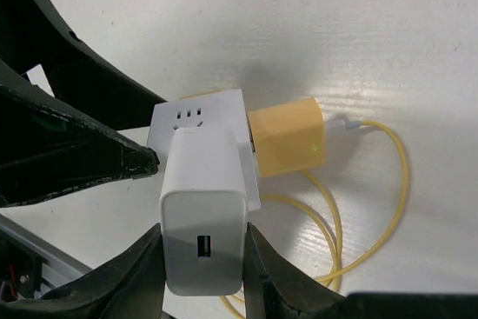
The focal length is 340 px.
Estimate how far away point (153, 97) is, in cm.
22.9
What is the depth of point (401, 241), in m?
0.213
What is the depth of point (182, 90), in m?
0.313
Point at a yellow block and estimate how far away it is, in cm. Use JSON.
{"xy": [286, 130], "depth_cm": 20.4}
